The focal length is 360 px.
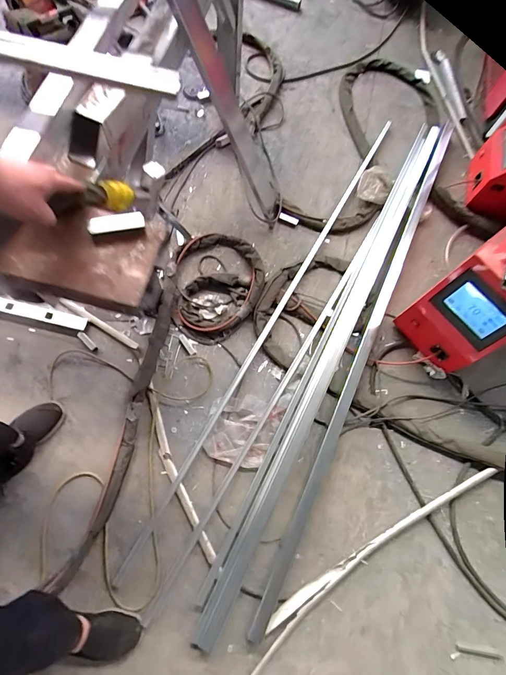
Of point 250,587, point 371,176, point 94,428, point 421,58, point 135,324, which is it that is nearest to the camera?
point 250,587

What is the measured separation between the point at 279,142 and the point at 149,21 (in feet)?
2.398

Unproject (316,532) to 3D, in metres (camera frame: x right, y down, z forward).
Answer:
(0.186, 0.569, 1.064)

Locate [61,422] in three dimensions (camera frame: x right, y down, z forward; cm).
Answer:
(-57.6, 25.6, 109.7)

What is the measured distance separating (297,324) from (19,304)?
917 mm

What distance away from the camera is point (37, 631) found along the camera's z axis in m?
0.723

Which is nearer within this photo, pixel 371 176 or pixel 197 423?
pixel 197 423

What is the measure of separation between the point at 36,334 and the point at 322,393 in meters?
0.950

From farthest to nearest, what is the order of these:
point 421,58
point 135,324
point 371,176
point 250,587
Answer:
point 421,58, point 371,176, point 135,324, point 250,587

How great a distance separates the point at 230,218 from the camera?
1.366m

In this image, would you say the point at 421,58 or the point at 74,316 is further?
the point at 421,58

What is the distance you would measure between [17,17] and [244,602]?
1.971 meters

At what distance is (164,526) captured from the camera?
1.020 meters

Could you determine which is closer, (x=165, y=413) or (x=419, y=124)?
(x=165, y=413)

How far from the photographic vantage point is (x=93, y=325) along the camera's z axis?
1.201m

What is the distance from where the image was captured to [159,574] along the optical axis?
38.71 inches

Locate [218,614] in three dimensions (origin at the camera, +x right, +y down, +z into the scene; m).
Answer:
(-0.091, 0.727, 0.957)

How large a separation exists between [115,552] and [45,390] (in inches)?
20.55

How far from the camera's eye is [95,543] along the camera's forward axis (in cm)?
99.9

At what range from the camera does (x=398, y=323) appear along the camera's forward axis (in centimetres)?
121.1

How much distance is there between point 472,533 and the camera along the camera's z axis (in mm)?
1094

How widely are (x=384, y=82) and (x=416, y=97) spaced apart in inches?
7.88

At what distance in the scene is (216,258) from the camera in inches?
51.70
